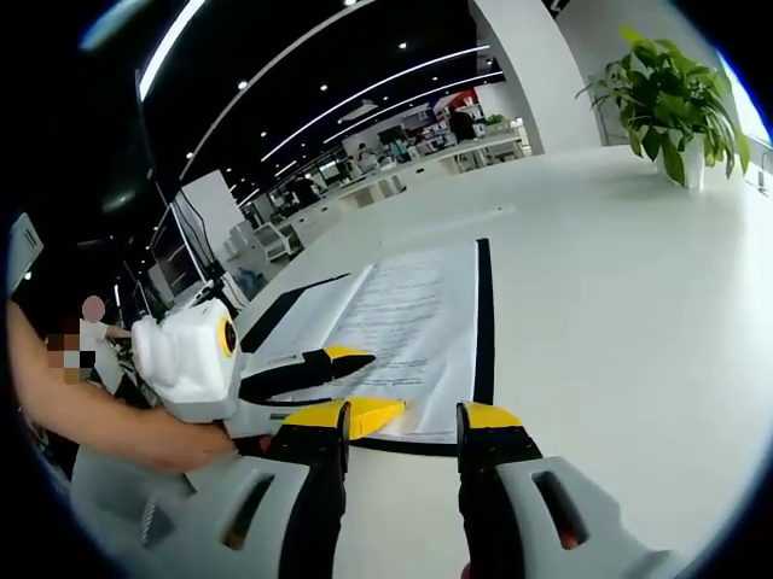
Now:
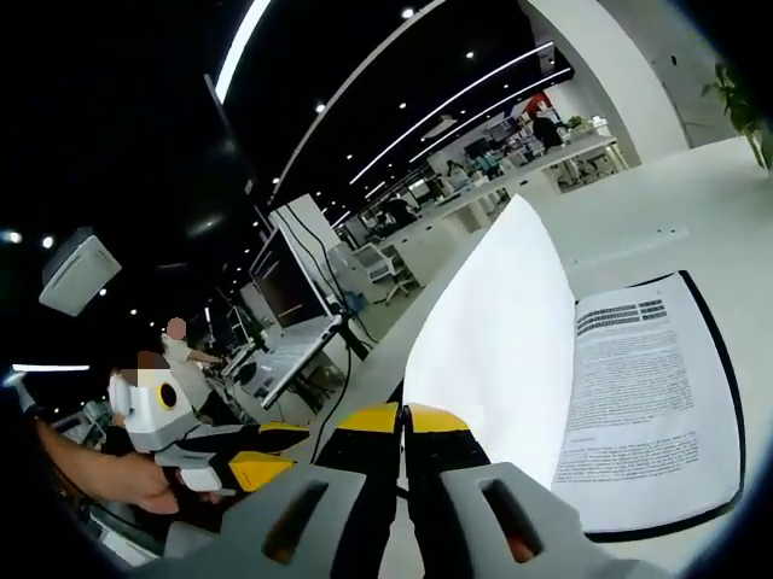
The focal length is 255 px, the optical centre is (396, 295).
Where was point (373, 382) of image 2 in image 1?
hidden
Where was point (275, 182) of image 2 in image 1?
[189, 157]
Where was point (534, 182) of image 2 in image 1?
[429, 171]
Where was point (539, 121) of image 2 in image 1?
[456, 115]
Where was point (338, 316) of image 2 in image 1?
[210, 280]
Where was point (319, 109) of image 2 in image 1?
[241, 85]
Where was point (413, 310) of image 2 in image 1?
[277, 279]
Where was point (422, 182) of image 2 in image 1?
[333, 164]
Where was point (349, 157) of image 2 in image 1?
[263, 134]
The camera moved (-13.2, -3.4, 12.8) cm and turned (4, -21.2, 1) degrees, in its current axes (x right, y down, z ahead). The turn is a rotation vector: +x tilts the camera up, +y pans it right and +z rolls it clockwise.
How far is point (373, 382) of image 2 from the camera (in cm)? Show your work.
Same point in image 1: hidden, so can't triangulate
Depth ≈ 49.8 cm
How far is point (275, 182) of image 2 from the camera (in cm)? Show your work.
Same point in image 1: (189, 157)
Lens distortion: too large to triangulate
Depth ≈ 347.1 cm
